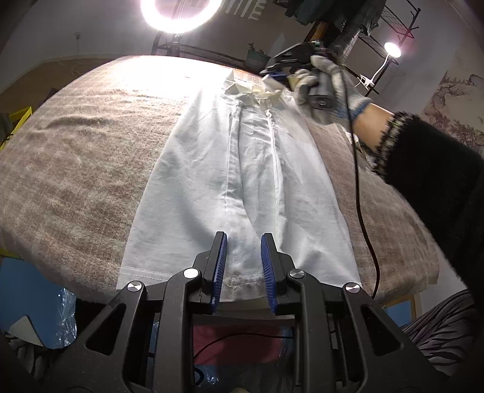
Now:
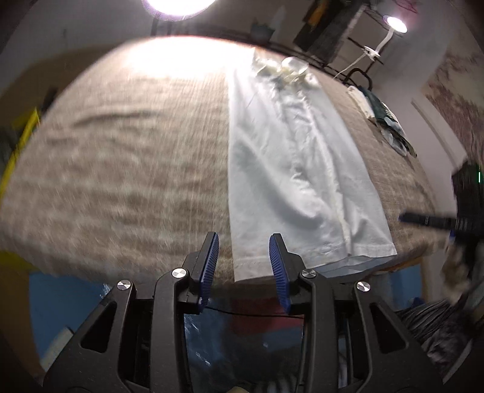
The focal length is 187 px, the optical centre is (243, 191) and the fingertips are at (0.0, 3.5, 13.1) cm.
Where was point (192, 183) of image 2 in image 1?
[114, 186]
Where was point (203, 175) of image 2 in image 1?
[126, 180]
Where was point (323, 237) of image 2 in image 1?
[233, 266]
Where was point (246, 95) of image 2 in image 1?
[202, 109]
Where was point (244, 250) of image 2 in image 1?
[131, 259]
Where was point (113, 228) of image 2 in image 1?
[44, 216]
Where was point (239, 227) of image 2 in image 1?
[134, 236]
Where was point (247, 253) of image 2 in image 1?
[133, 264]
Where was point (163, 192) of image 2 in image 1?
[88, 191]
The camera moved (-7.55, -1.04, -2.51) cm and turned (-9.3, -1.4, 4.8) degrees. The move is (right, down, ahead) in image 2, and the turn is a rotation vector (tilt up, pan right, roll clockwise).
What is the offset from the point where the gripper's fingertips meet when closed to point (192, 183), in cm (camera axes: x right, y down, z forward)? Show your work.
In image 1: (114, 186)
Lens distortion: too large to triangulate
Estimated depth ≈ 17.9 cm
Right of the camera = (x - centre x) * depth / focal length = (192 - 243) * 17.9 / 187 = -4.9 cm
Down from the camera = (y - centre y) * depth / focal length = (183 - 191) * 17.9 / 187 = -0.8 cm
From the fingertips = (right, down, depth) - fingertips = (-4.9, -0.8, 17.9) - (0.0, 3.5, 13.1) = (-4.9, -4.3, 4.8) cm
Between the fingers? no
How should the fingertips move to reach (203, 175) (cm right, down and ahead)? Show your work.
In image 1: (126, 180)
Lens distortion: too large to triangulate
Estimated depth ≈ 18.7 cm
Right of the camera = (x - centre x) * depth / focal length = (203 - 243) * 18.7 / 187 = -4.0 cm
Down from the camera = (y - centre y) * depth / focal length = (175 - 191) * 18.7 / 187 = -1.6 cm
From the fingertips = (right, down, depth) - fingertips = (-4.0, -1.6, 18.7) - (0.0, 3.5, 13.1) = (-4.0, -5.1, 5.6) cm
Between the fingers? no
